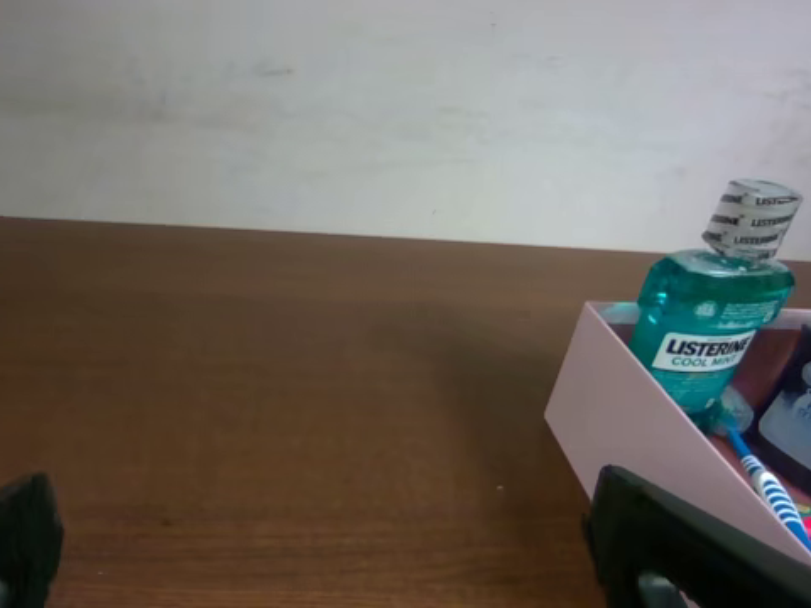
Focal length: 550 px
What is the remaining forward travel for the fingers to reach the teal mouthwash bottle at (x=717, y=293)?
18.4 cm

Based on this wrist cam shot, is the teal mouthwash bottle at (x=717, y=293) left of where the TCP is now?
no

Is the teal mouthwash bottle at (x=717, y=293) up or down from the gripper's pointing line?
down

